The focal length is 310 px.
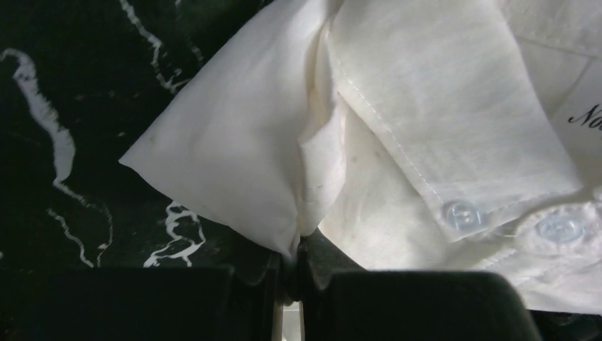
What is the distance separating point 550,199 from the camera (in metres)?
0.156

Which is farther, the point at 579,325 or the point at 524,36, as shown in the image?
the point at 579,325

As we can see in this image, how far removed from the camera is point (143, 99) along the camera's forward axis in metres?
0.104

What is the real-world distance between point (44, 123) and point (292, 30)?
8.5cm

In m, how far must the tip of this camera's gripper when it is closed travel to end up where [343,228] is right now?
0.036

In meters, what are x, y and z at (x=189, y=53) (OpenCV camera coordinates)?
(-0.035, -0.039, 0.100)

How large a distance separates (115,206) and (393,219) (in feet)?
0.440

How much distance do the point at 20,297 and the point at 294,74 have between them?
167 mm

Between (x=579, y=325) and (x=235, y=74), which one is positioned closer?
(x=235, y=74)

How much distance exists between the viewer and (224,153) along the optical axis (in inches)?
4.32

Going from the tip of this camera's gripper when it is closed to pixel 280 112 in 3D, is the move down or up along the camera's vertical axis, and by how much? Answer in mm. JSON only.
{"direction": "up", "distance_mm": 39}

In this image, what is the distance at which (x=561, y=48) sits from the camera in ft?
0.413

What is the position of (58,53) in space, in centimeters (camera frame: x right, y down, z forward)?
(-6.8, -3.4, 8.7)

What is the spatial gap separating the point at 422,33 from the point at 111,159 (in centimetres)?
12.5

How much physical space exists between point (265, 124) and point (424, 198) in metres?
0.092

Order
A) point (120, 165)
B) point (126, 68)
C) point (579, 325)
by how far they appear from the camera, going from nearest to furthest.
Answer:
point (126, 68) < point (120, 165) < point (579, 325)

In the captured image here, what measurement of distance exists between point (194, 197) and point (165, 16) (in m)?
0.063

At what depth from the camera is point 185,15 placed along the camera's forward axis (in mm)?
92

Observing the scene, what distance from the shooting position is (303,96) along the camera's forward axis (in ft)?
0.355

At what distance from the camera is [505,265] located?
0.549ft

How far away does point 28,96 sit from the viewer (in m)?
0.091

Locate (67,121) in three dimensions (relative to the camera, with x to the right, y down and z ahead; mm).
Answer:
(-75, -17, 100)

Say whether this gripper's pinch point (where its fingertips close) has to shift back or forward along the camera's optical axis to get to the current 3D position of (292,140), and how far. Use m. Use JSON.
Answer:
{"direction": "back", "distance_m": 0.035}

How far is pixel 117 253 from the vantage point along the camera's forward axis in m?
0.150

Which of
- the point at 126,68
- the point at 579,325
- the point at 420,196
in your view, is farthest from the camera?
the point at 579,325

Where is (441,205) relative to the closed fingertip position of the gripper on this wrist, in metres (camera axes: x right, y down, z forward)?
(0.076, -0.002, 0.004)

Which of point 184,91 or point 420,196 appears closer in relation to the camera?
point 184,91
